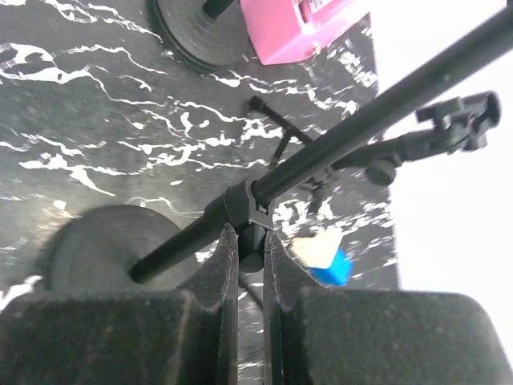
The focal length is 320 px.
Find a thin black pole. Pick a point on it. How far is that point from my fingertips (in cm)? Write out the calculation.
Where the fingertips would meet: at (253, 237), depth: about 14.9 cm
Thin black pole: at (490, 40), depth: about 8.7 cm
Forward = object depth - fingertip depth = 8.7 - 14.9 = -6.2 cm
Right of the fingertips: about 6.7 cm
Down from the fingertips: about -6.3 cm
Distance = sqrt(forward^2 + right^2 + down^2) = sqrt((-6.2)^2 + 6.7^2 + (-6.3)^2) = 11.1 cm
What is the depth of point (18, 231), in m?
0.211
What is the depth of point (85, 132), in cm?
24.5
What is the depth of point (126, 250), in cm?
24.0
